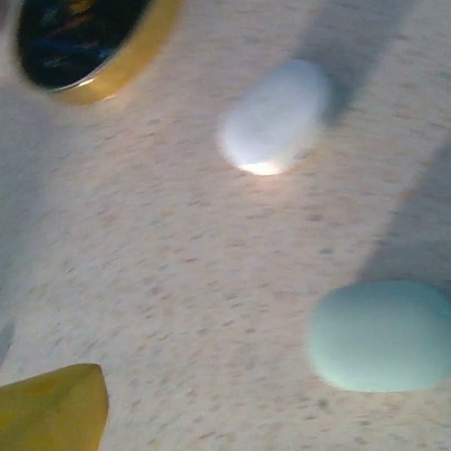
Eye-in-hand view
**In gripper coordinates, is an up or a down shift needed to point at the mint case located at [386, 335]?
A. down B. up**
A

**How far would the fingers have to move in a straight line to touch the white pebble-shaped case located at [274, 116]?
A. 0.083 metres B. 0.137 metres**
B

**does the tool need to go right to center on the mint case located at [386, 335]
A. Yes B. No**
A

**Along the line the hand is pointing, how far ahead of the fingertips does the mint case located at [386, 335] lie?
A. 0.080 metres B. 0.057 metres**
B

